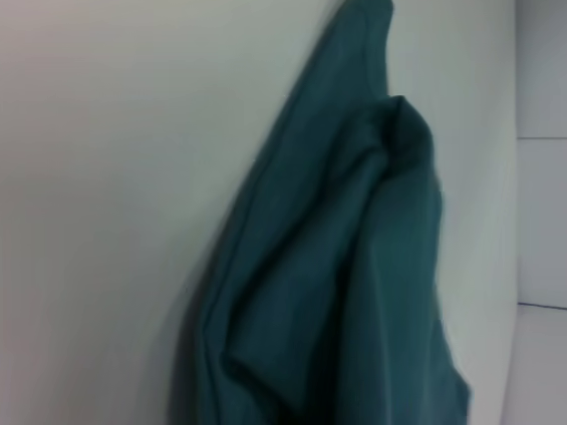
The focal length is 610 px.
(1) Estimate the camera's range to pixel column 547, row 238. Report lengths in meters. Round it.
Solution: 1.07 meters.
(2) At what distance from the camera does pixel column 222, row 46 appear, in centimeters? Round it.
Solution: 18 centimeters.
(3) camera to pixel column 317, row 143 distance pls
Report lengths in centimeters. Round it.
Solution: 24 centimeters.
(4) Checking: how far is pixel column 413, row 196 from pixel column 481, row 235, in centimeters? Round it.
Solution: 48 centimeters.
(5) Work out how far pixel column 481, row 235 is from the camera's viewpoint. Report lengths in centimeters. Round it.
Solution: 69 centimeters.
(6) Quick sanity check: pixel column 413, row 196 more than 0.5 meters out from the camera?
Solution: No.
